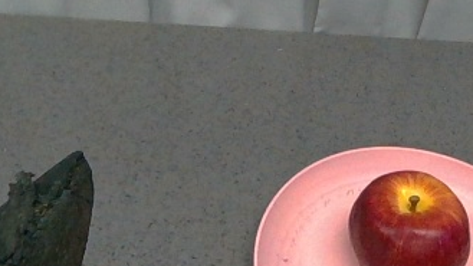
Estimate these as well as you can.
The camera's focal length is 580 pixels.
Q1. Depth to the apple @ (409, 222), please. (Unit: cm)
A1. 35.7 centimetres

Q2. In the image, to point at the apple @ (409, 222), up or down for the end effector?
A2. down

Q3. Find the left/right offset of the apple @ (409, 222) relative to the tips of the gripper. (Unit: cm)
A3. 7.5 centimetres to the right

